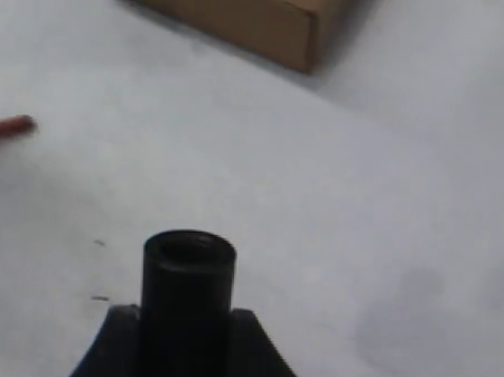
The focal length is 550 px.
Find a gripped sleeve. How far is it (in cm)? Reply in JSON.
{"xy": [187, 308], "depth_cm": 10.3}
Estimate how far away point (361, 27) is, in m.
0.329
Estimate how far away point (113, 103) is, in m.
0.330
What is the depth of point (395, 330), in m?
0.264
